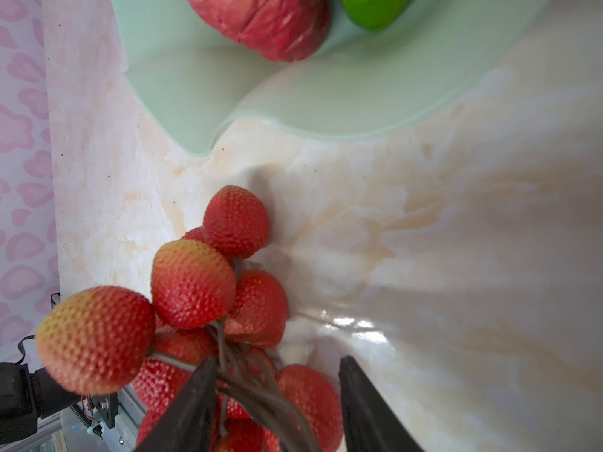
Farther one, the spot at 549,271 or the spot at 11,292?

spot at 11,292

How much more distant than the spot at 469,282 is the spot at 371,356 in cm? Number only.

2.2

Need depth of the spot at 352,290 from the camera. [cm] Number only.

12.4

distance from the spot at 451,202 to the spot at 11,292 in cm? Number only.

81.6

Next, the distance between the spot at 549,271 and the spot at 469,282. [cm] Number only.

2.1

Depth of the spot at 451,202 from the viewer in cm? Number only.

10.1

